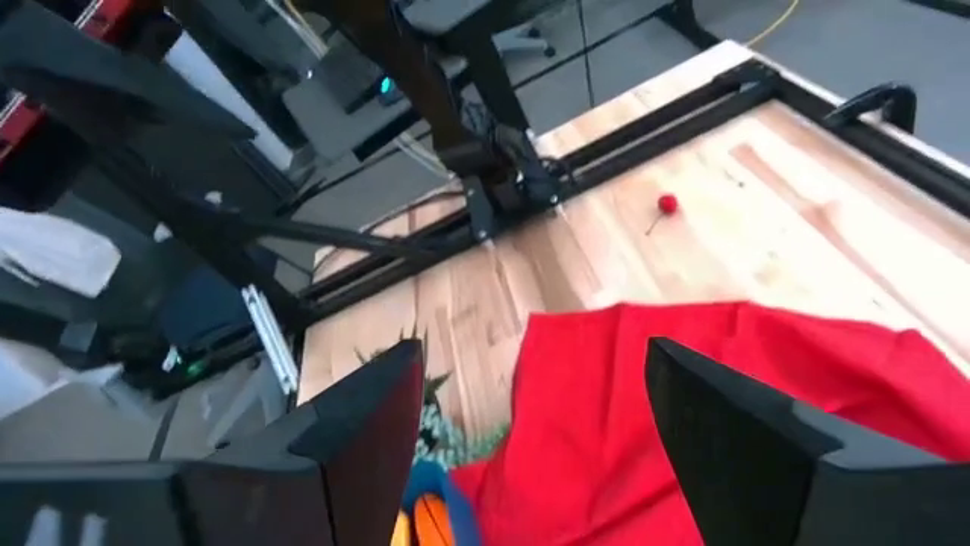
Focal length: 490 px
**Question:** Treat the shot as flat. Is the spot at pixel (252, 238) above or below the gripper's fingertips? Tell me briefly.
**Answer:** In the shot, the spot at pixel (252, 238) is above the gripper's fingertips.

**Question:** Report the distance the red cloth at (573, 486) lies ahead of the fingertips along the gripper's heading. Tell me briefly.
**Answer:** It's 23.1 cm.

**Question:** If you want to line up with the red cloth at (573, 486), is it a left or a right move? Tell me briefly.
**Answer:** Right, no doubt.

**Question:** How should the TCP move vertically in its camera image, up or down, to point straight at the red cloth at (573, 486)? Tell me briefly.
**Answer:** Direction: down.

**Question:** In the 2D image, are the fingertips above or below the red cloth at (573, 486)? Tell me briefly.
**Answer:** In the 2D image, the fingertips are above the red cloth at (573, 486).

